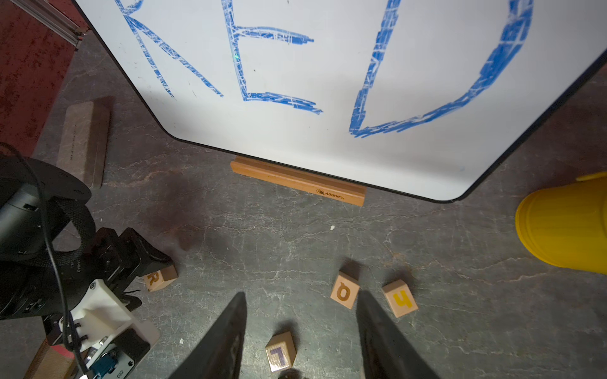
You point straight at the whiteboard @ column 389, row 93 after moving 73mm right and 72mm up.
Projected onto the approach axis, the distance from the fingertips to the whiteboard @ column 389, row 93 comes to 128mm.
The axial distance from the jaws to the wooden stand @ column 334, row 188 is 179mm.
Looking down the gripper's axis, the fingertips are behind the light-wood letter block @ column 397, row 292 by 120mm.
The left/right displacement of the light-wood letter block @ column 397, row 292 relative to the tool tip is 120mm right.
Measured sideways from the fingers, the position of the wooden stand @ column 334, row 188 is 41mm right.
